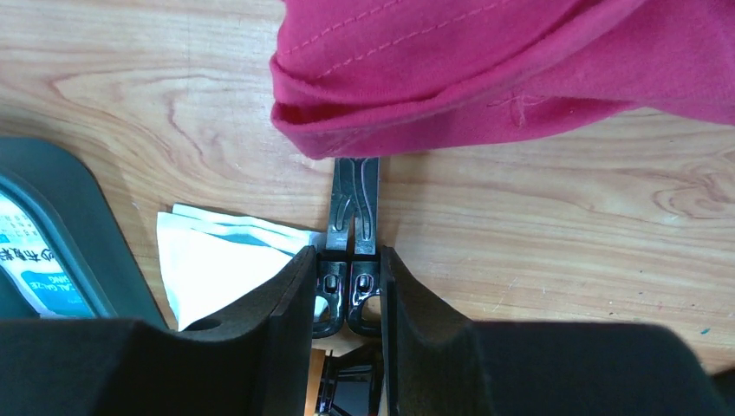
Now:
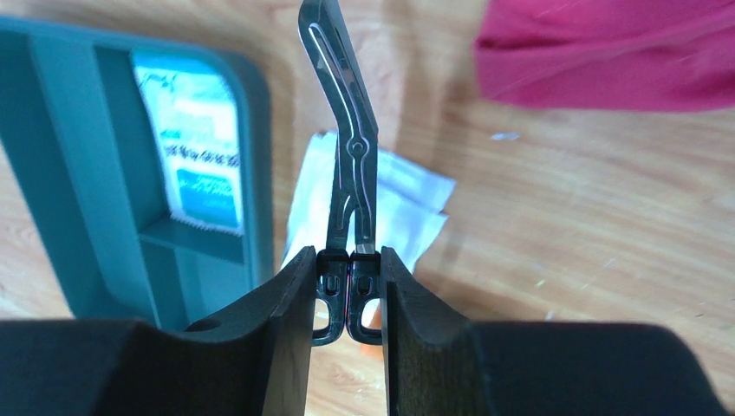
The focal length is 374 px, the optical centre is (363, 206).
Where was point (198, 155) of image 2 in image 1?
[38, 255]
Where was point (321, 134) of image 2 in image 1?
[169, 208]
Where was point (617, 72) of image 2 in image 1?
[447, 116]
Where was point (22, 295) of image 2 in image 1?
out of view
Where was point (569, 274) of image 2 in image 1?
[477, 299]
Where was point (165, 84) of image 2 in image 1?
out of view
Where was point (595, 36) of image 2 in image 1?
[395, 94]
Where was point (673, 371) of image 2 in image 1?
on the gripper
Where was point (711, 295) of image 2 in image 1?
[617, 293]
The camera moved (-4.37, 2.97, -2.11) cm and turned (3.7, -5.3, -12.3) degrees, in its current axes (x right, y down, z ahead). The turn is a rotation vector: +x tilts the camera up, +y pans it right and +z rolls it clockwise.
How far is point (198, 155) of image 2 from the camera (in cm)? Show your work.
In image 1: (38, 255)
Lens distortion: small
With the camera's turn undone = (38, 255) rotated by (-3.7, 5.3, 12.3) degrees = (88, 213)
Parallax in x = 88 - 198 = -110 px
Pixels from centre = 88 - 363 = -275 px
Depth = (focal length * move right - pixels from centre * move ahead) / parallax = (374 * (-4.37) - (-275) * (-2.11)) / (-110) = (-1634.38 - 580.25) / (-110) = -2214.63 / (-110) = 20.1 cm
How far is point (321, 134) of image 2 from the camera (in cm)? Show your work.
In image 1: (169, 208)
Lens distortion: small
With the camera's turn undone = (169, 208) rotated by (-3.7, 5.3, 12.3) degrees = (212, 195)
Parallax in x = 212 - 321 = -109 px
Pixels from centre = 212 - 363 = -151 px
Depth = (focal length * move right - pixels from centre * move ahead) / parallax = (374 * (-4.37) - (-151) * (-2.11)) / (-109) = (-1634.38 - 318.61) / (-109) = -1952.99 / (-109) = 17.9 cm
